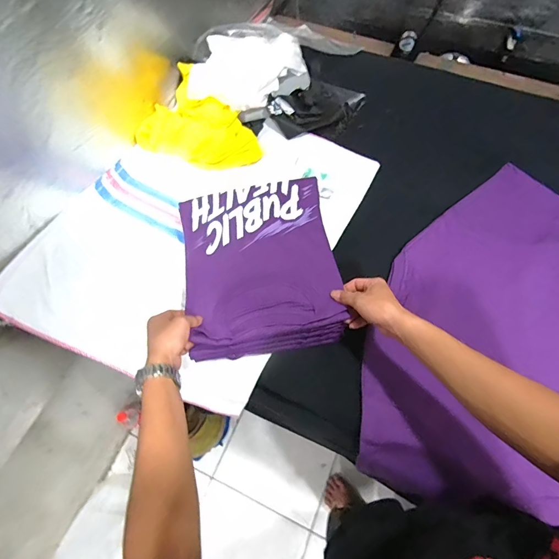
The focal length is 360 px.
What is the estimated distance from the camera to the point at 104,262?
792mm

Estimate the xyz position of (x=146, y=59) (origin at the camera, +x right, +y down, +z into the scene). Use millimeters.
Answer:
(-309, -512, 836)

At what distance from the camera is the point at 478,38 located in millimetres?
1171

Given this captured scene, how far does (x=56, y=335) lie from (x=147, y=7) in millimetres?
738

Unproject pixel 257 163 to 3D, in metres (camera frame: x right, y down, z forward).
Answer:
(-0.054, -0.290, 0.900)

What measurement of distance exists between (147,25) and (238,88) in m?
0.240

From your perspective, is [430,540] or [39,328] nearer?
[430,540]

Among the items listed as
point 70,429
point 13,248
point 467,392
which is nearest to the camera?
point 467,392

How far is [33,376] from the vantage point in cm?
86.9

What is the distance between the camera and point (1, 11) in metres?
0.516

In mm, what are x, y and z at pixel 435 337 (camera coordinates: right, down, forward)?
(219, 81, 505)

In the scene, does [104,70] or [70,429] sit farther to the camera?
[70,429]

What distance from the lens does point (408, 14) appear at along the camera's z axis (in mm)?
1264

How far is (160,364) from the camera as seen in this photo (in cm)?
49.7

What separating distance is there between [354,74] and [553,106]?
520 mm

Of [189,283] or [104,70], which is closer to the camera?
[189,283]

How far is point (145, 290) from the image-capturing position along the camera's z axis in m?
0.803

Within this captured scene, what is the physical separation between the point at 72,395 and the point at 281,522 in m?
0.815

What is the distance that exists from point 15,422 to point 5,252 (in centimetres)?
44.7

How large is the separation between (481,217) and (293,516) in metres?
1.131

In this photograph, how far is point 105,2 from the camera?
712mm

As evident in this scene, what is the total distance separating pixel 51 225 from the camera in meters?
0.768

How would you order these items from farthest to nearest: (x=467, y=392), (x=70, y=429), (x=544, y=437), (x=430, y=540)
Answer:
(x=70, y=429) > (x=430, y=540) > (x=467, y=392) > (x=544, y=437)
